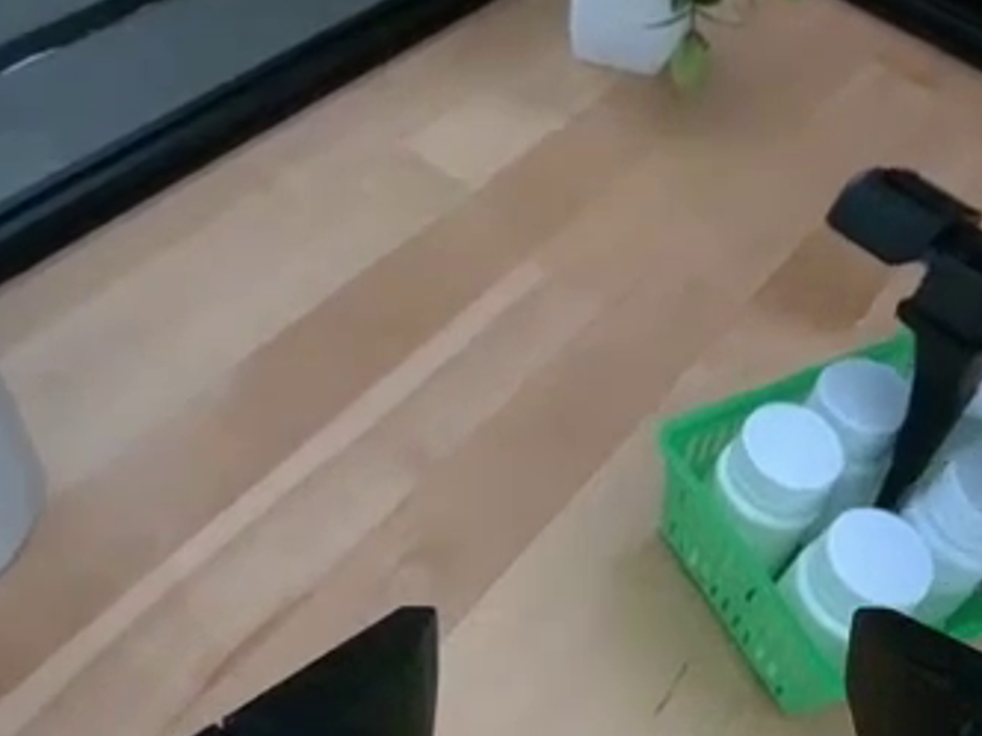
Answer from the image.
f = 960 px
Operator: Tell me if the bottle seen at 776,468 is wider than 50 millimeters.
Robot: No
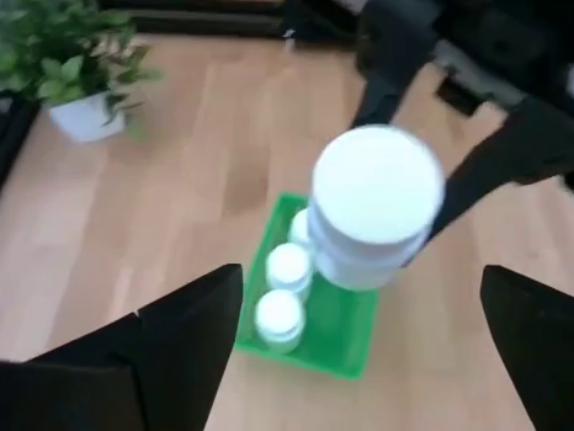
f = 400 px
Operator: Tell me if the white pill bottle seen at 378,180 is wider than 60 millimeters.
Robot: No
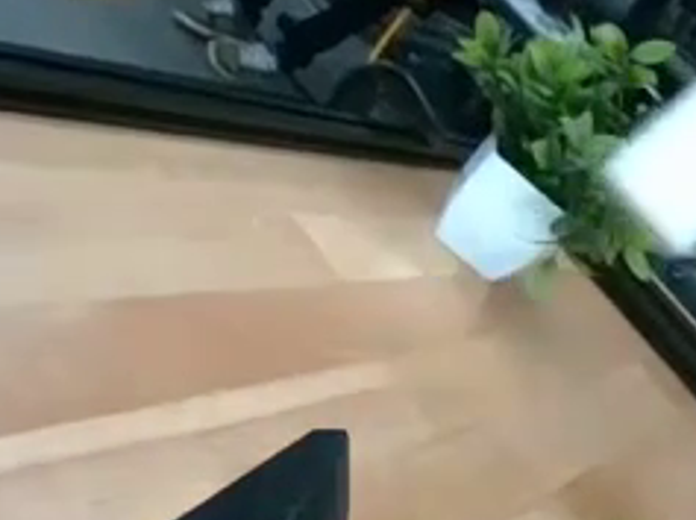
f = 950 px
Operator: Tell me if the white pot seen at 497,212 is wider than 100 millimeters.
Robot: No
